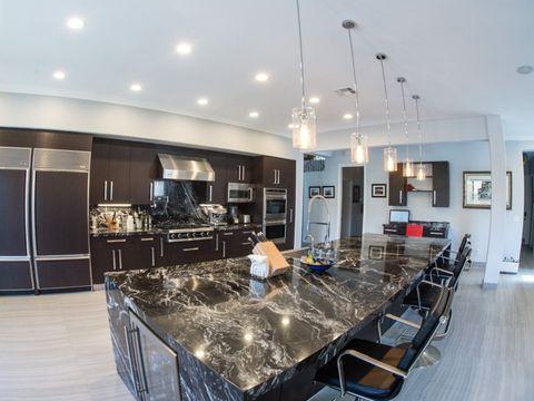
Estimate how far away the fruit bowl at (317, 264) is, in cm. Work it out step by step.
Edge pixels: (300, 259), (335, 264)
True size ~ 28.1 cm
Size in pixels = sqrt((335 - 300)**2 + (264 - 259)**2) = 35 px
Focal length ~ 310 px
Distance from the camera = focal length * true size / size in pixels = 310 * 28.1 / 35 = 248.9 cm
